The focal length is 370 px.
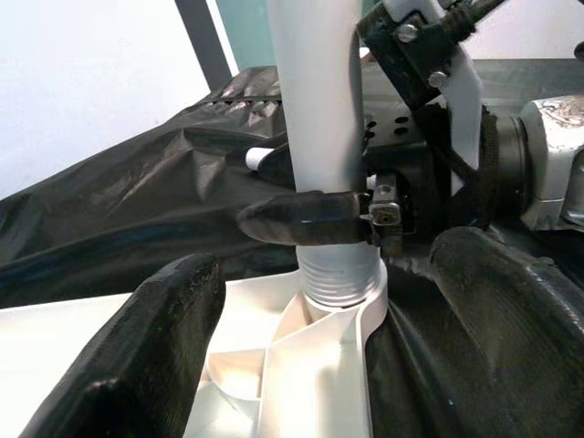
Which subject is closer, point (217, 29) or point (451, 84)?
point (451, 84)

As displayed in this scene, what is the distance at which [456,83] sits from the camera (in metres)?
0.128

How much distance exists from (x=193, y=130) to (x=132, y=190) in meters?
0.113

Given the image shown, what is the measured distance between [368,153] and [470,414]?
12.7 cm

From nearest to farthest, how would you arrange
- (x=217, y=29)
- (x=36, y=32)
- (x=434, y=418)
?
(x=434, y=418) → (x=36, y=32) → (x=217, y=29)

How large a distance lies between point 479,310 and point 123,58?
0.604 m

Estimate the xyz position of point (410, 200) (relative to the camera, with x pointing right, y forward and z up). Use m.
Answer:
(0.045, 0.152, 0.007)

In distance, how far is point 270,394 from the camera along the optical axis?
17.6 centimetres

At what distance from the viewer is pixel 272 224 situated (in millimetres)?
167

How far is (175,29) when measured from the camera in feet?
2.001

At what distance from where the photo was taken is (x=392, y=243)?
146mm

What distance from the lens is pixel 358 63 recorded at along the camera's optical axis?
0.150 meters

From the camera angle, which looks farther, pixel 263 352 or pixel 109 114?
pixel 109 114

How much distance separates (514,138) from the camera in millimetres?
148

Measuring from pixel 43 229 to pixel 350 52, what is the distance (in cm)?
35.3

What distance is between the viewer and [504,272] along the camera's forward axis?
0.238 feet

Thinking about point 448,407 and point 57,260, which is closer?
point 448,407

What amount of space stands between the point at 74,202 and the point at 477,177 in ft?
1.265

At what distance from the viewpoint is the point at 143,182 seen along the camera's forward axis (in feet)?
1.272

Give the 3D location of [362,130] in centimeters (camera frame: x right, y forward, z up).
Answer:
(2.8, 16.5, 3.8)

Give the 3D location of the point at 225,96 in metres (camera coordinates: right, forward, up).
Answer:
(-0.109, 0.555, 0.180)

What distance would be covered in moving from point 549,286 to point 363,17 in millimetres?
113

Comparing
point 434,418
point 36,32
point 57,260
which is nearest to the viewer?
point 434,418
